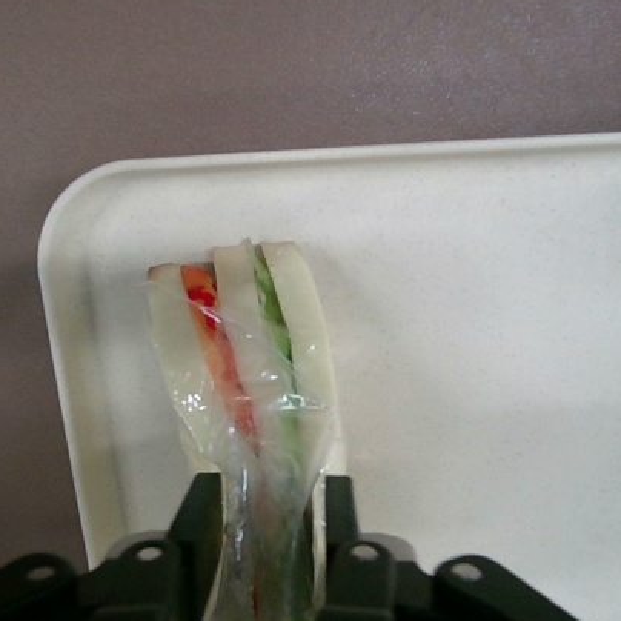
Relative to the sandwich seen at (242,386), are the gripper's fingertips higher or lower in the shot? lower
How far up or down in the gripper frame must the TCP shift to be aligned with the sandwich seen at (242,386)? up: 3.2 centimetres
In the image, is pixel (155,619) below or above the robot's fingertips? below
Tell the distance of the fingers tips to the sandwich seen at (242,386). roughly 3.4 centimetres
